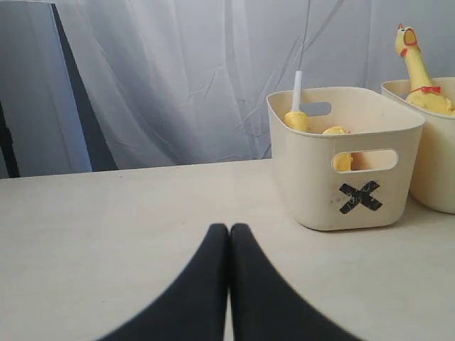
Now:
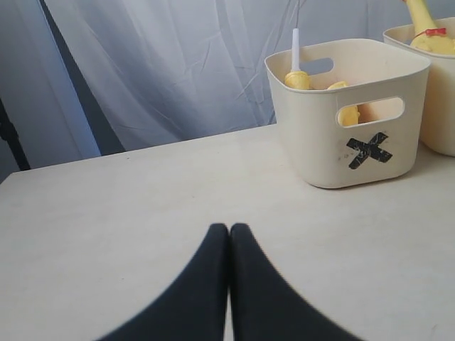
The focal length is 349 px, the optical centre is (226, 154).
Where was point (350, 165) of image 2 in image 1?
[341, 210]
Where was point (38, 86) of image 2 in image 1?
[40, 95]
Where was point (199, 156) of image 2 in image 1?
[192, 183]
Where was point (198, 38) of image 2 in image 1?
[204, 68]
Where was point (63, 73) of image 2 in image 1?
[66, 86]
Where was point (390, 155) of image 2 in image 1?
[380, 204]
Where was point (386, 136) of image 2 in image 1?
[378, 185]
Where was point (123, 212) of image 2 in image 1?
[110, 233]
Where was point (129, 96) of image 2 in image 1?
[128, 116]
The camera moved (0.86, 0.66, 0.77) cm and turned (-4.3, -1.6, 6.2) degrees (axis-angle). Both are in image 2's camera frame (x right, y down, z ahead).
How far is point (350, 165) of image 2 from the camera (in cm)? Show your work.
Same point in image 1: (341, 210)
Lens distortion: small
Without the rotation = (341, 210) rotated by (4.3, 1.6, -6.2) degrees = (355, 171)
Shift in y = 171 - 165 = 6 px, too small to triangulate
Depth ≈ 45.1 cm
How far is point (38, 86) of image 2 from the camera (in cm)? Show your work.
Same point in image 1: (40, 95)
Lens distortion: small
Without the rotation = (40, 95) rotated by (4.3, 1.6, -6.2) degrees = (43, 89)
Shift in x = 43 - 38 = 5 px, too small to triangulate
Depth ≈ 100.8 cm
